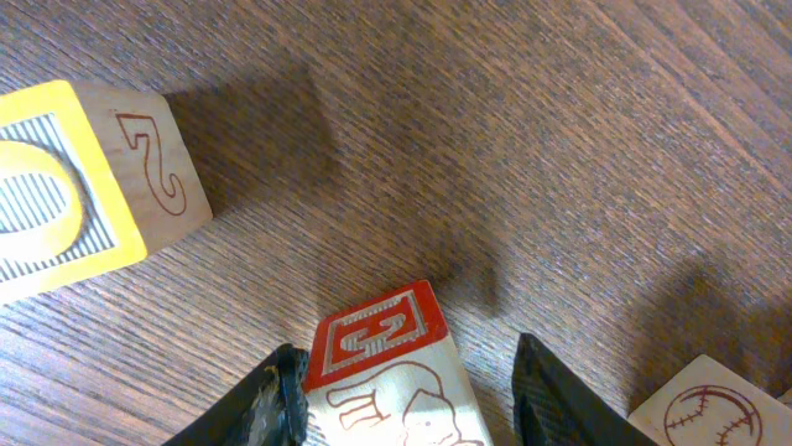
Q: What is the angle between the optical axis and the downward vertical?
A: 13°
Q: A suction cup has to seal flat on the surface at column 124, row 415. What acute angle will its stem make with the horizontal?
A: 90°
